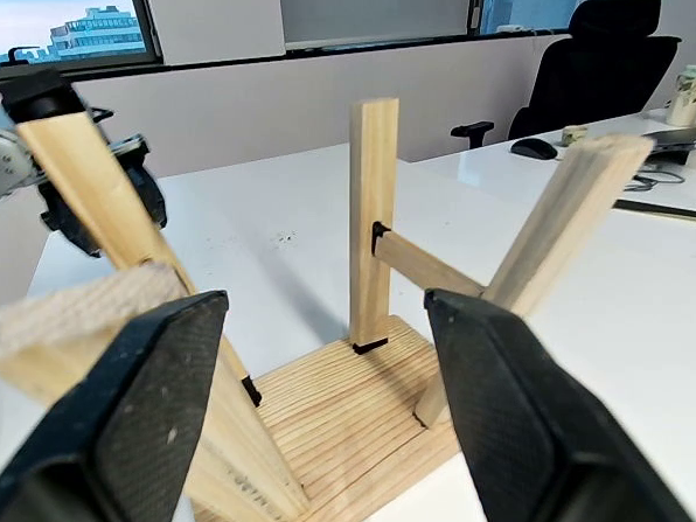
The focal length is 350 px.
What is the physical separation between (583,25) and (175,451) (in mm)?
1897

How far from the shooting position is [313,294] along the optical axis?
1.428 feet

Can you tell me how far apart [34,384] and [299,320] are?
323mm

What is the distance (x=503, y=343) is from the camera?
67 mm

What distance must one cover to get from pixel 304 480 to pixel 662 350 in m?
0.35

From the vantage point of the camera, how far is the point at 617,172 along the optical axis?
136 mm

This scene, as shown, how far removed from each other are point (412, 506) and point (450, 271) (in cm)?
16.2

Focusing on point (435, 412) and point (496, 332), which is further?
point (435, 412)

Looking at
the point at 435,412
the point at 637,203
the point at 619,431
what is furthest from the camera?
the point at 637,203

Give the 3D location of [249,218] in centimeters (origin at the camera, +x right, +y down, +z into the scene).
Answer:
(-17.7, -7.5, 63.2)

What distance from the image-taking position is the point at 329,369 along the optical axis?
303 mm

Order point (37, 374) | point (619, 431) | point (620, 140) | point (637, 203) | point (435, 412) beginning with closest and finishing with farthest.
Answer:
point (619, 431), point (37, 374), point (620, 140), point (435, 412), point (637, 203)

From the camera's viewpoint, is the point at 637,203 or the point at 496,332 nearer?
the point at 496,332

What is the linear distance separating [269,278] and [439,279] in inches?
11.88

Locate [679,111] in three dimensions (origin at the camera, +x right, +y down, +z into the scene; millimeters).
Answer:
(867, -390, 963)

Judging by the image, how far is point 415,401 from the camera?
273 millimetres

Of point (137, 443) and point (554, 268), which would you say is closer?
point (137, 443)

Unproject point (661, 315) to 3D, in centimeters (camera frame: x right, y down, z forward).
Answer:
(32.7, 5.8, 37.7)

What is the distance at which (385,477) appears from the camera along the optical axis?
22.8cm

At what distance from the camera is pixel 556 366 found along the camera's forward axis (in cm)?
6.2

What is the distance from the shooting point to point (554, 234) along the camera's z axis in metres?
0.15

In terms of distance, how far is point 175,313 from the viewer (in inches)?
2.92

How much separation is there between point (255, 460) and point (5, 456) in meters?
0.27
